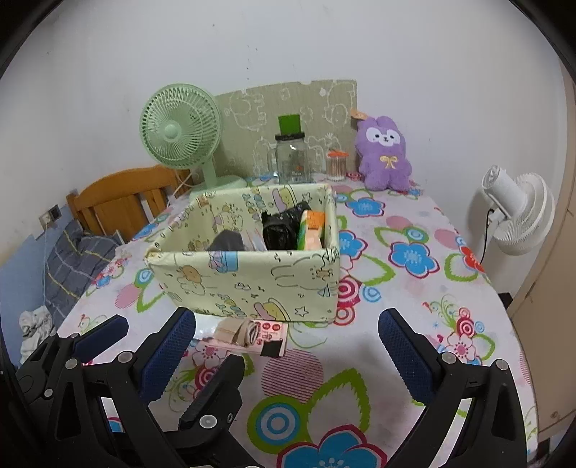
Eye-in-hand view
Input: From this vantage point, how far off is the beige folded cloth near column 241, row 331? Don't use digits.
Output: twenty centimetres
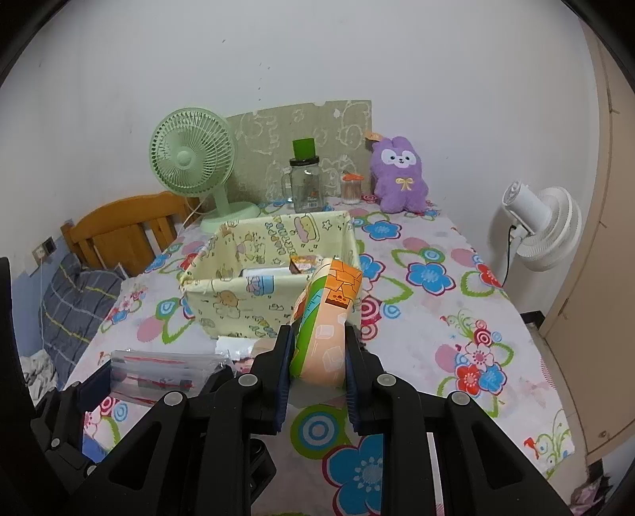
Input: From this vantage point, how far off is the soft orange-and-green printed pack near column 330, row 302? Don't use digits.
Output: eleven centimetres
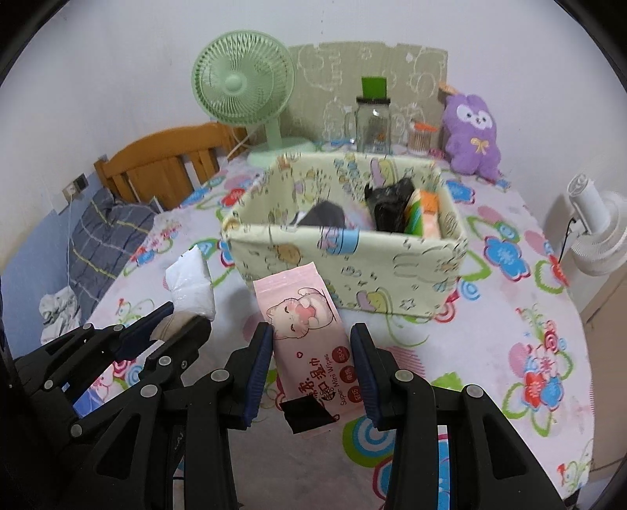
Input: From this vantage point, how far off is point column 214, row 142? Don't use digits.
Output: sixty-four centimetres
